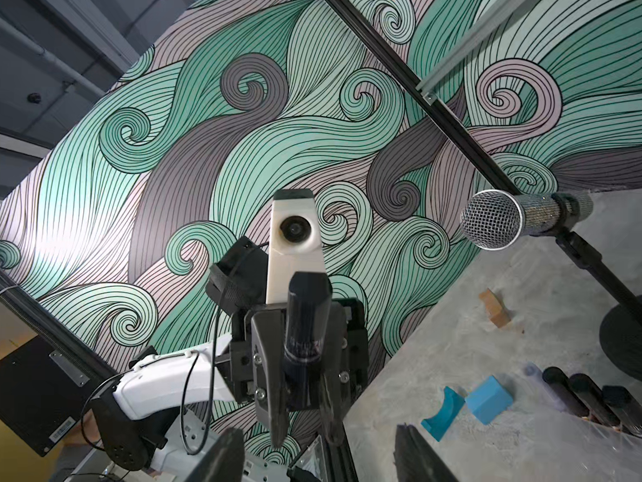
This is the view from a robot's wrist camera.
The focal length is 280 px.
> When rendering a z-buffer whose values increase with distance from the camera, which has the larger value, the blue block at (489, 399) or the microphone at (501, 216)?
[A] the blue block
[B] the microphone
A
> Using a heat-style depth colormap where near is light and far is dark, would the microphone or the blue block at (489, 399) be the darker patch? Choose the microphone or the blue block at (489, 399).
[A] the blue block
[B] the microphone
A
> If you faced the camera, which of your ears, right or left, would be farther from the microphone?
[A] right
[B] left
A
